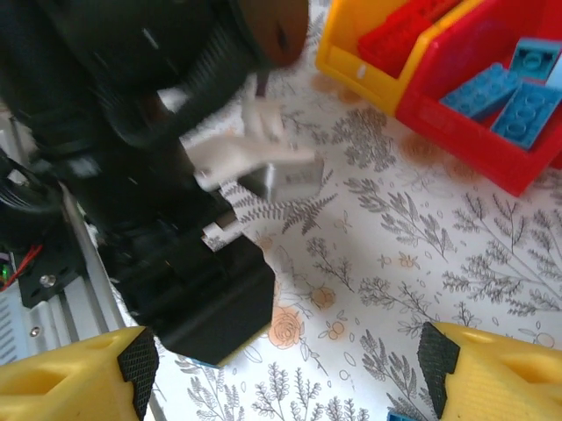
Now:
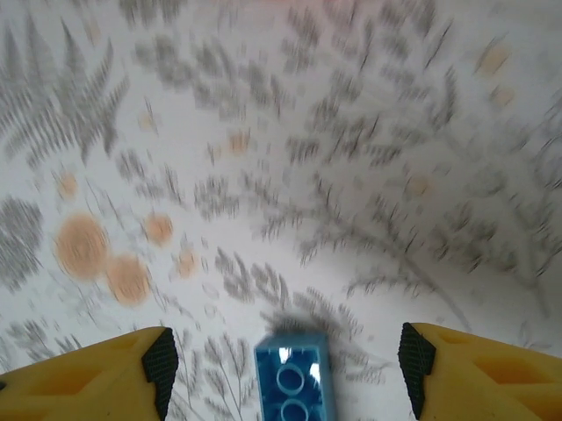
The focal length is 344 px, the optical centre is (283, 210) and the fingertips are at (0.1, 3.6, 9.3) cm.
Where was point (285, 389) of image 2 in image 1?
out of view
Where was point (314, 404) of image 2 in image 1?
out of view
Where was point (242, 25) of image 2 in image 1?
[429, 192]
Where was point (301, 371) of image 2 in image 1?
out of view
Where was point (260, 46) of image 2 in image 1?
[438, 208]
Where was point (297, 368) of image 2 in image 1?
out of view
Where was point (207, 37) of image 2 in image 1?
[402, 190]
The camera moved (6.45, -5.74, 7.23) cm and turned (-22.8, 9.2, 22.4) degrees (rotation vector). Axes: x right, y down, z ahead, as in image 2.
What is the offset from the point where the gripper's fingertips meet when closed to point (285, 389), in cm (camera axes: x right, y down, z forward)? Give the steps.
Same point in image 1: out of view, so can't triangulate
Depth ~ 15.7 cm
Right of the camera = (x - centre x) * depth / focal length = (285 - 283) * 15.7 / 344 = 0.1 cm
Down from the camera = (y - centre y) * depth / focal length = (389 - 210) * 15.7 / 344 = 8.2 cm
Offset = (right, down, depth) - fingertips = (0.1, 8.2, 15.7) - (0.1, 3.6, 9.3) = (0.0, 4.6, 6.4) cm
Between the fingers? no
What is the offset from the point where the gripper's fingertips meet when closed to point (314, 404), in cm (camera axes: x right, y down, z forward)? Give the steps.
Same point in image 1: out of view, so can't triangulate
Depth ~ 15.6 cm
Right of the camera = (x - centre x) * depth / focal length = (314 - 283) * 15.6 / 344 = 1.4 cm
Down from the camera = (y - centre y) * depth / focal length = (404 - 210) * 15.6 / 344 = 8.8 cm
Offset = (right, down, depth) - fingertips = (1.4, 8.8, 15.6) - (0.1, 3.6, 9.3) = (1.3, 5.2, 6.3) cm
Between the fingers? no
